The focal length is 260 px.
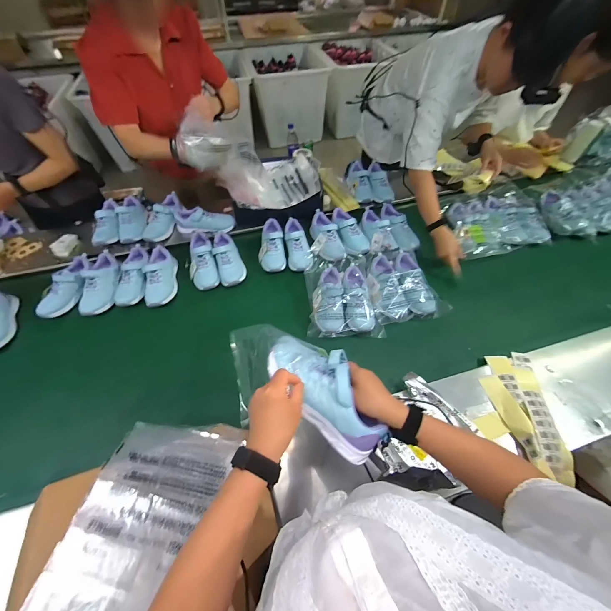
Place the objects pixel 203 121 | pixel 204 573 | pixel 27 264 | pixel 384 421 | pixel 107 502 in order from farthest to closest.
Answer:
pixel 27 264 > pixel 203 121 > pixel 107 502 > pixel 384 421 > pixel 204 573

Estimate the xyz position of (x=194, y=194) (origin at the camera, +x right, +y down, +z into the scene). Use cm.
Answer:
(-49.9, -49.9, 118.9)

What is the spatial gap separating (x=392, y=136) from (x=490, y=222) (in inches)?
21.55

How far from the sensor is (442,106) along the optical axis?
2.780ft

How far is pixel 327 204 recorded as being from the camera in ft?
3.822

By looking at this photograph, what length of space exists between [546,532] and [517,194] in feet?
4.240

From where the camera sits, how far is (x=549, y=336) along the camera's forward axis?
40.96 inches

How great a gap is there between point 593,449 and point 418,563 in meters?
1.343

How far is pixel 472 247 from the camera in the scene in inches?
37.45

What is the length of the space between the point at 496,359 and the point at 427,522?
27.08 inches

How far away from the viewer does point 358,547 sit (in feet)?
0.693

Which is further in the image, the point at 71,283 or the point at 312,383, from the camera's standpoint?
the point at 71,283

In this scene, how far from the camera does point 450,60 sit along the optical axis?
808mm

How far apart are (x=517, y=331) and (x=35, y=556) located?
1602 millimetres

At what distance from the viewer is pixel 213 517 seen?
0.920 feet

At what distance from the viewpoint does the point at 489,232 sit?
107.0 cm

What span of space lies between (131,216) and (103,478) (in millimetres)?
924

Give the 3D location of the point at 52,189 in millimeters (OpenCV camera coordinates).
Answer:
(-976, -449, 1015)

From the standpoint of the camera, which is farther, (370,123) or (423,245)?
(370,123)

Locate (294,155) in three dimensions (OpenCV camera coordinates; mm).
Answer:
(-50, -679, 1191)

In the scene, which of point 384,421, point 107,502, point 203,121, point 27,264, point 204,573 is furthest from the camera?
point 27,264

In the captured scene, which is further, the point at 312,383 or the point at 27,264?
the point at 27,264

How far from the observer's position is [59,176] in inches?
37.75
